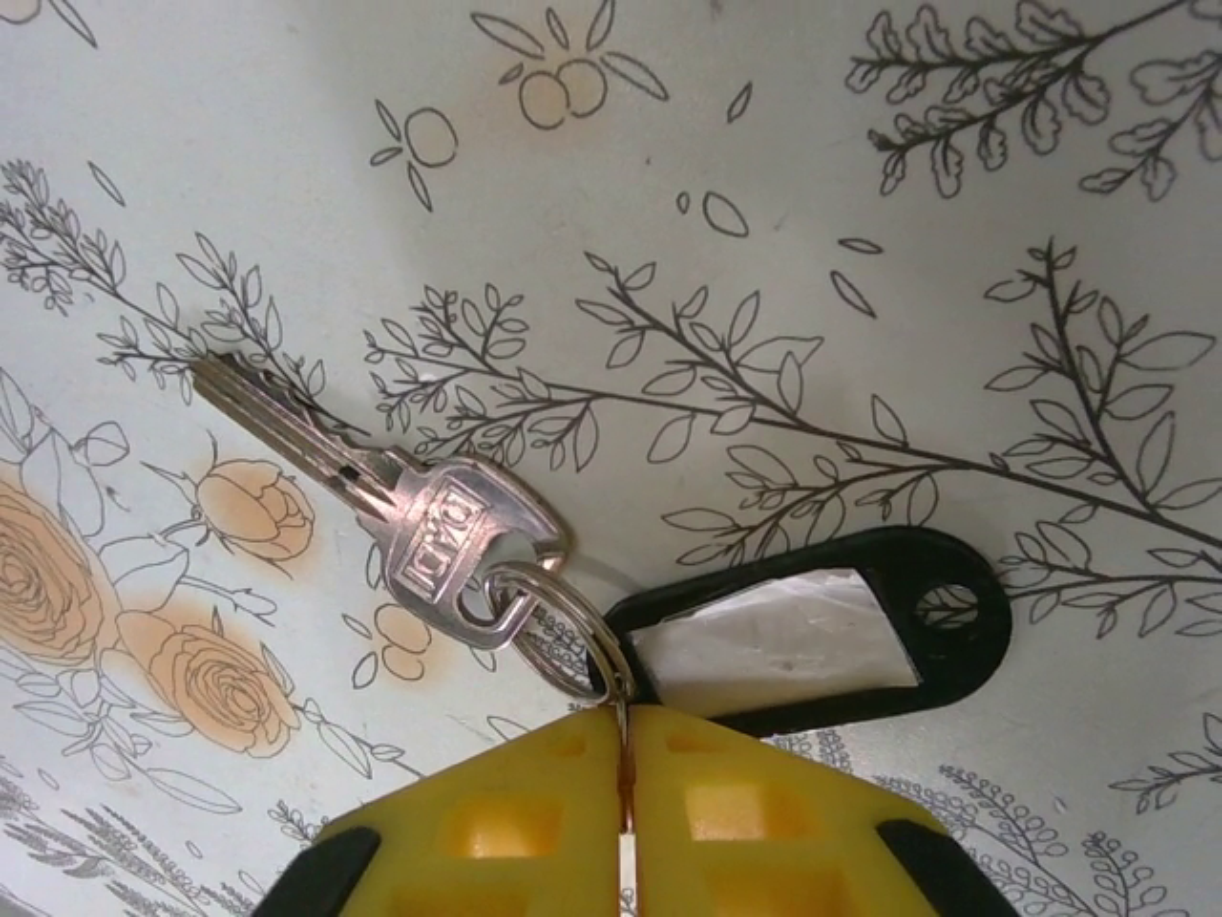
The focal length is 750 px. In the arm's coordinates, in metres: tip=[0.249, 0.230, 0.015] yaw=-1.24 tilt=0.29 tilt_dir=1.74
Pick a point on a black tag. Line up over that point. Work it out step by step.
Black tag: pixel (800, 629)
Going straight down, the gripper lands at: (637, 711)
Offset right in the picture ~ 0.020 m
Offset up in the picture ~ 0.018 m
Picture right, in the arm's axes = (cos(yaw), sin(yaw)) = (cos(-1.24), sin(-1.24)) = (0.325, -0.946)
Picture up, in the arm's axes = (-sin(yaw), cos(yaw)) = (0.946, 0.325)
Move = offset right * picture right + offset up * picture up = 0.020 * (0.325, -0.946) + 0.018 * (0.946, 0.325) = (0.024, -0.013) m
Target = tip + move = (0.249, 0.230) + (0.024, -0.013) = (0.273, 0.217) m
Distance to move = sqrt(0.024**2 + (-0.013)**2) = 0.027 m
Lined up to begin with (within 0.02 m)? 0.027 >= 0.02, so no
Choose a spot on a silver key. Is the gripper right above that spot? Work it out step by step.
Silver key: pixel (451, 526)
Going straight down, the gripper lands at: (637, 711)
Offset right in the picture ~ -0.024 m
Offset up in the picture ~ 0.025 m
Picture right, in the arm's axes = (cos(yaw), sin(yaw)) = (cos(-1.24), sin(-1.24)) = (0.325, -0.946)
Picture up, in the arm's axes = (-sin(yaw), cos(yaw)) = (0.946, 0.325)
Move = offset right * picture right + offset up * picture up = -0.024 * (0.325, -0.946) + 0.025 * (0.946, 0.325) = (0.016, 0.031) m
Target = tip + move = (0.249, 0.230) + (0.016, 0.031) = (0.265, 0.261) m
Distance to move = sqrt(0.016**2 + 0.031**2) = 0.035 m
Lined up (within 0.02 m)? 0.035 >= 0.02, so no
